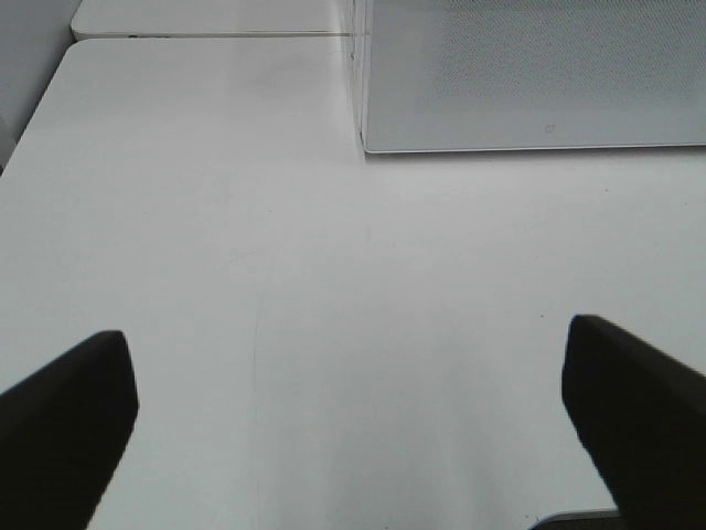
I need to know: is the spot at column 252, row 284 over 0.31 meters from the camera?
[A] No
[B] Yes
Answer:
[B] Yes
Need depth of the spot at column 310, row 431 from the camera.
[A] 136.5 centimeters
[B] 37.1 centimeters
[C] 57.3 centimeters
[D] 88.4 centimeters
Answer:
[B] 37.1 centimeters
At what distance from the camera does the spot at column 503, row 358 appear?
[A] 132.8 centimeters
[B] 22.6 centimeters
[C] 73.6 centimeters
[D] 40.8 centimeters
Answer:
[D] 40.8 centimeters
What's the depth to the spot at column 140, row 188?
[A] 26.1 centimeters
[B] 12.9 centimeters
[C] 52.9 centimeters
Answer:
[C] 52.9 centimeters
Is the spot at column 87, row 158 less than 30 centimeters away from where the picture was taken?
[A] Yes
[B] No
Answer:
[B] No
